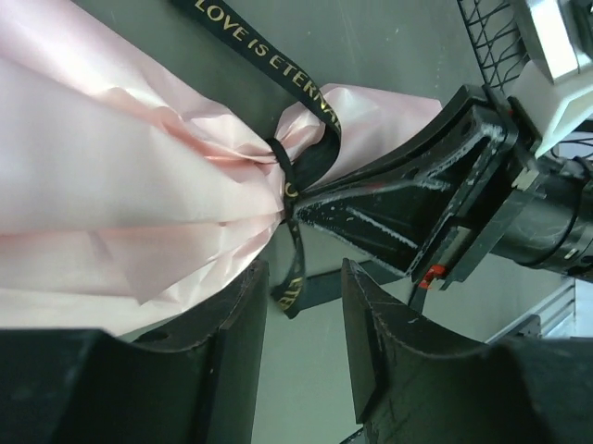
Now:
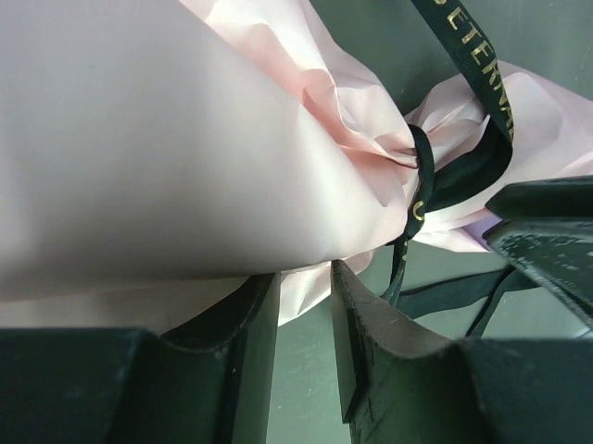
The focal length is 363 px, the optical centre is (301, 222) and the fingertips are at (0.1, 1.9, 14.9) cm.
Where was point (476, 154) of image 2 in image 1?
[319, 144]
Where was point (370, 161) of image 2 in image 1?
[236, 164]
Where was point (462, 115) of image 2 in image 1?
[304, 123]
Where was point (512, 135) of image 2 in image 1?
[339, 126]
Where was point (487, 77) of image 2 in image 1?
[307, 92]
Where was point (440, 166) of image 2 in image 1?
[295, 158]
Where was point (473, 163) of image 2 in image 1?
[319, 150]
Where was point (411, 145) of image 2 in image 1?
[269, 150]
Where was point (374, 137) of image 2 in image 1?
[234, 147]
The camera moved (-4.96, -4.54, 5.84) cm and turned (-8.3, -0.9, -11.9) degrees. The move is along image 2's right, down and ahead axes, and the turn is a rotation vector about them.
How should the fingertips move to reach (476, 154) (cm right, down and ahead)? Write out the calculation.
Match in image 1: (319, 144)
Lens distortion: small
Without the rotation = (319, 144) rotated by (8.3, 0.9, 11.9) degrees = (348, 93)
Shift in x = 348 − 476 = -128 px
Pixels from centre = 348 − 301 = 47 px
Depth = (focal length × move right − pixels from centre × move ahead) ÷ shift = (363 × (-4.96) − 47 × 5.84) ÷ (-128) = (-1800.48 − 274.48) ÷ (-128) = -2074.96 ÷ (-128) = 16.2 cm
Right of the camera = (x − centre x) × depth ÷ focal length = (476 − 301) × 16.2 ÷ 363 = 7.8 cm
Down from the camera = (y − centre y) × depth ÷ focal length = (154 − 222) × 16.2 ÷ 363 = -3.0 cm
From the fingertips = (right, down, depth) − fingertips = (7.8, -3.0, 16.2) − (0.1, 1.9, 14.9) = (7.7, -4.9, 1.3) cm
Is that point where the fingertips would close? no
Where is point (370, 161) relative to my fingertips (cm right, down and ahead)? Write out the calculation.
Match in image 1: (236, 164)
Lens distortion: small
Without the rotation = (236, 164) rotated by (8.3, 0.9, 11.9) degrees = (259, 97)
Shift in x = 259 − 370 = -111 px
Pixels from centre = 259 − 301 = -42 px
Depth = (focal length × move right − pixels from centre × move ahead) ÷ shift = (363 × (-4.96) − (-42) × 5.84) ÷ (-111) = (-1800.48 − (-245.28)) ÷ (-111) = -1555.2 ÷ (-111) = 14.0 cm
Right of the camera = (x − centre x) × depth ÷ focal length = (370 − 301) × 14.0 ÷ 363 = 2.7 cm
Down from the camera = (y − centre y) × depth ÷ focal length = (161 − 222) × 14.0 ÷ 363 = -2.4 cm
From the fingertips = (right, down, depth) − fingertips = (2.7, -2.4, 14.0) − (0.1, 1.9, 14.9) = (2.6, -4.3, -0.9) cm
Is that point where the fingertips would close? no
